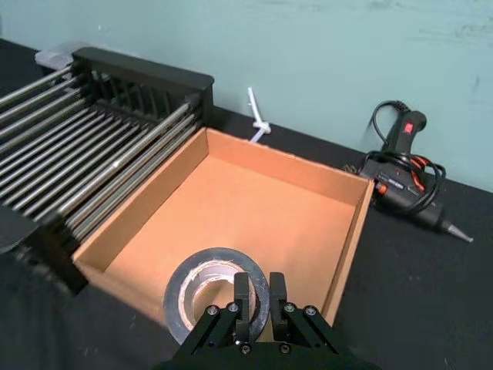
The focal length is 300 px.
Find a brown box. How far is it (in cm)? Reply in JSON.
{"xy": [228, 192], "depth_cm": 34.2}
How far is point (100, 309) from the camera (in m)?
0.25
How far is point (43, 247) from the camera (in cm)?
21.1
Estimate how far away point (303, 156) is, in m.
0.39
